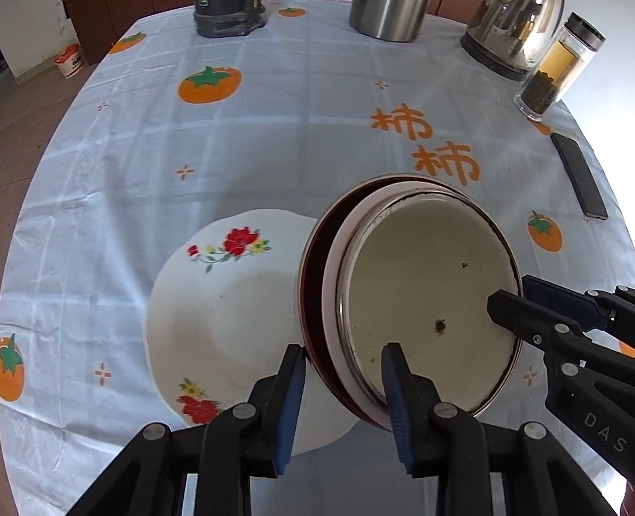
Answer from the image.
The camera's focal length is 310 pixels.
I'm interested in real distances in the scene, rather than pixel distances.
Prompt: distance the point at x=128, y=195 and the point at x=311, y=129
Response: I'd say 217 mm.

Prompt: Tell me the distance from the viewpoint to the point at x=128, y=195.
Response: It's about 282 mm away.

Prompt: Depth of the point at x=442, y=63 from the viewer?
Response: Depth: 414 mm.

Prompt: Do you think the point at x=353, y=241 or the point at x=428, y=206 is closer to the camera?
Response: The point at x=353, y=241, I think.

